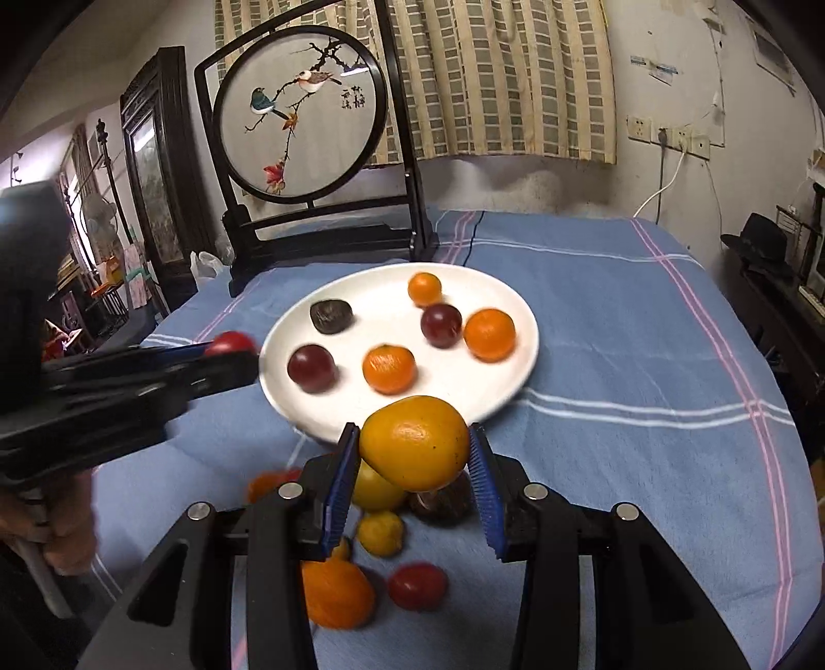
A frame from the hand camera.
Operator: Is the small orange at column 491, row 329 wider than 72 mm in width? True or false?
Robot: False
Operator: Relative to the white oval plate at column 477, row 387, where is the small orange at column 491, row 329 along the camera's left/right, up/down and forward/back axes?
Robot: Right by 12 mm, up by 47 mm and forward by 4 mm
